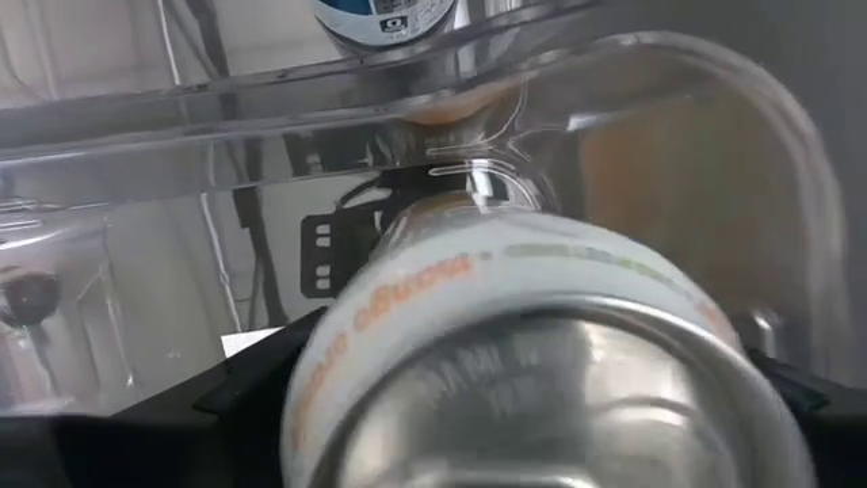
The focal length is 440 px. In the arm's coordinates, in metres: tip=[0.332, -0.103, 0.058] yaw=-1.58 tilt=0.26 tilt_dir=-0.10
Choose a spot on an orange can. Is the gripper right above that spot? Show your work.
Orange can: pixel (515, 338)
Spot straight below the gripper: (478, 321)
Offset right in the image ≈ -0.001 m
Offset up in the image ≈ 0.012 m, ignoring height (the point only appears below the landing spot because of the viewpoint)
Image right, in the arm's axes = (cos(yaw), sin(yaw)) = (cos(-1.58), sin(-1.58)) = (-0.009, -1.000)
Image up, in the arm's axes = (-sin(yaw), cos(yaw)) = (1.000, -0.009)
Move = offset right × image right + offset up × image up = -0.001 × (-0.009, -1.000) + 0.012 × (1.000, -0.009) = (0.012, 0.001) m
Target = tip + move = (0.332, -0.103) + (0.012, 0.001) = (0.344, -0.102) m
Length of the move = √(0.012² + 0.001²) = 0.012 m
Lined up (within 0.02 m)? 0.012 < 0.02, so yes
